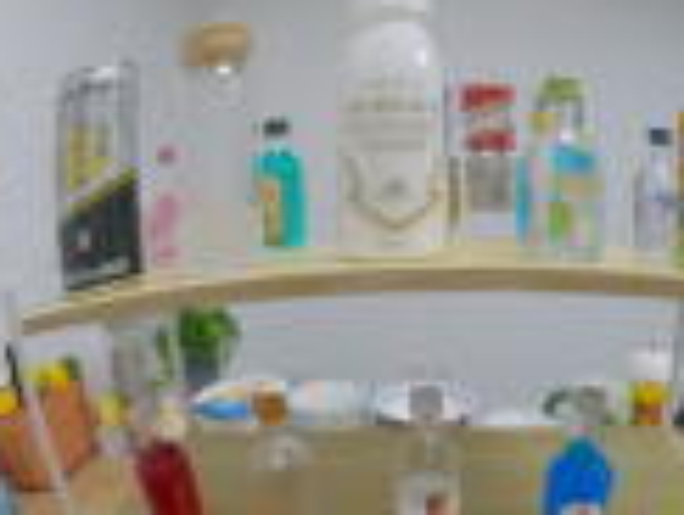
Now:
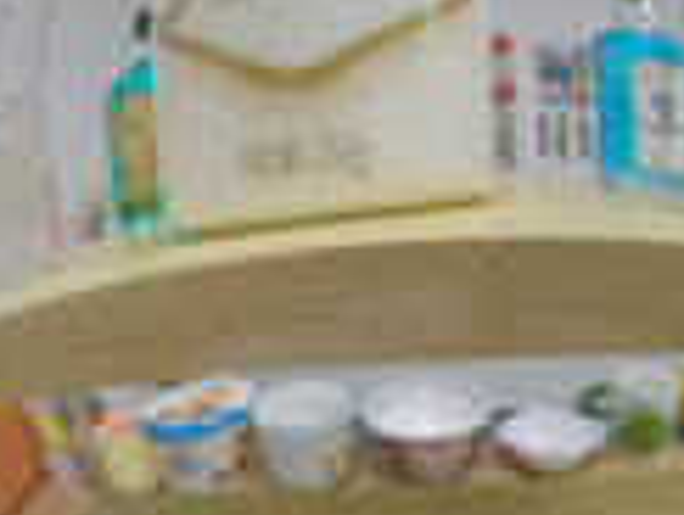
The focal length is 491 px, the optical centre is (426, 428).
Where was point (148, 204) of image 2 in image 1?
[278, 239]
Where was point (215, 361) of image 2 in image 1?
[377, 290]
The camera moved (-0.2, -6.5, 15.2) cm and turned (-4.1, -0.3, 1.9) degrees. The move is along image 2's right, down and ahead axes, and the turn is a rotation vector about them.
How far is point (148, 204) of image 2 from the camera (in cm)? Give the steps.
In image 1: (278, 239)
Lens distortion: too large to triangulate
Estimated depth: about 14.4 cm
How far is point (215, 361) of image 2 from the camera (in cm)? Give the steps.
In image 1: (377, 290)
Lens distortion: too large to triangulate
Estimated depth: about 4.2 cm
